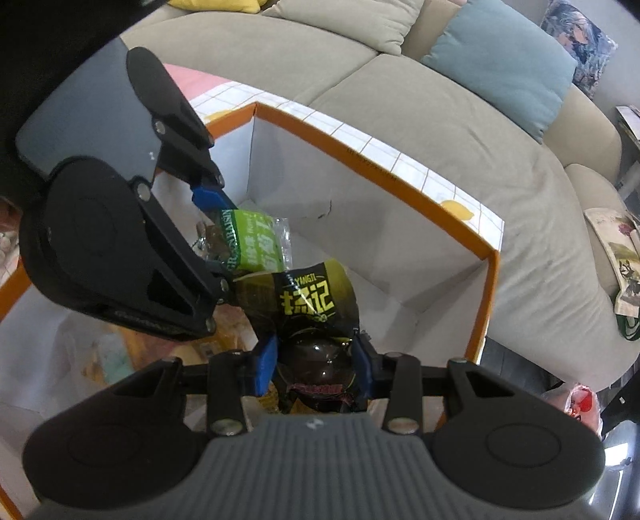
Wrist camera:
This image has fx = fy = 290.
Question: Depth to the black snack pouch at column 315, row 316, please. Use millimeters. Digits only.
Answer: 131

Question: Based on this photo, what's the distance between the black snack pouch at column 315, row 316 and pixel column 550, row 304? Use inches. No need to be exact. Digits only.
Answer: 23

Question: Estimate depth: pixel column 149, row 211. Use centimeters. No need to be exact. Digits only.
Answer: 10

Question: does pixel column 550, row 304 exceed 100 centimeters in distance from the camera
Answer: No

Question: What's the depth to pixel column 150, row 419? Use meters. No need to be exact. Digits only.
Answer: 0.05

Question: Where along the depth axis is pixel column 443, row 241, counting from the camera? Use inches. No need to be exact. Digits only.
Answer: 8

